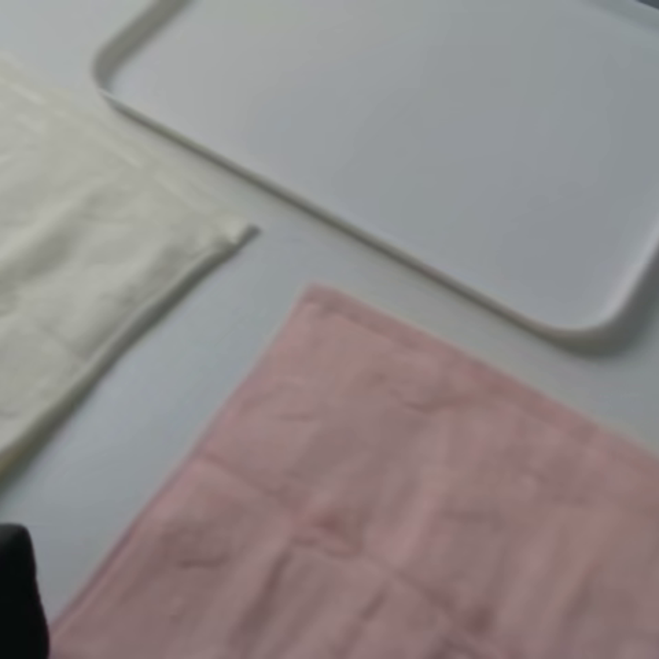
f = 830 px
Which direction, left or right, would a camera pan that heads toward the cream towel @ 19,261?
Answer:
left
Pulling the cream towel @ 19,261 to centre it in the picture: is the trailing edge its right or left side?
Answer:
left
